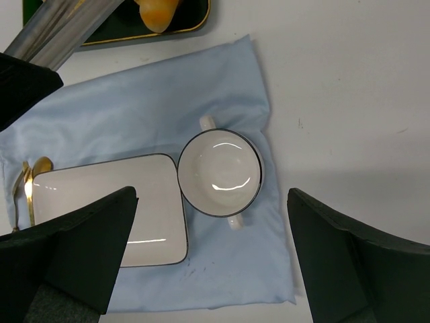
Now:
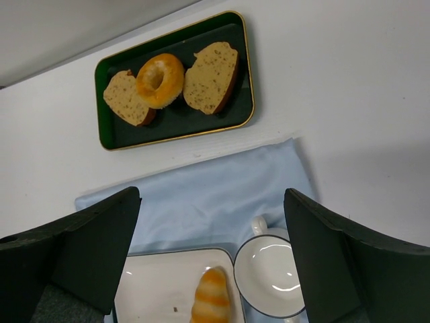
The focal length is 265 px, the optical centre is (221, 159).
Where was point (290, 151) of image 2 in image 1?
[246, 47]
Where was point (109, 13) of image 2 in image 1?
out of view
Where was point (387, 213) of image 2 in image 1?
[333, 114]
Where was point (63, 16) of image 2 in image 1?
out of view
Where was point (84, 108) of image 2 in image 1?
[5, 1]
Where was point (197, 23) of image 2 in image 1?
out of view
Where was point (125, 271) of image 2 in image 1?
[52, 187]
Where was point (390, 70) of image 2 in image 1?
out of view
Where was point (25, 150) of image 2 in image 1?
out of view
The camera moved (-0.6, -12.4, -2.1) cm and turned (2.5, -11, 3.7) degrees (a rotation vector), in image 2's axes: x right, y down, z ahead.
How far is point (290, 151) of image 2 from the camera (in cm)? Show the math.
In image 1: (246, 47)
Lens distortion: small
Corrected for the turn = (246, 47) rotated by (-2.5, 11, -3.7) degrees = (291, 54)
Disparity in y = 54 - 151 = -97 px
Pixels from centre = 54 - 159 = -105 px
Depth = (focal length * move down - pixels from centre * move ahead) / disparity = (265 * (-12.4) - (-105) * (-2.1)) / (-97) = (-3286 - 220.5) / (-97) = -3506.5 / (-97) = 36.1 cm
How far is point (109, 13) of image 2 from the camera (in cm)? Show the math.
In image 1: out of view, so can't triangulate
Estimated depth: about 44.9 cm
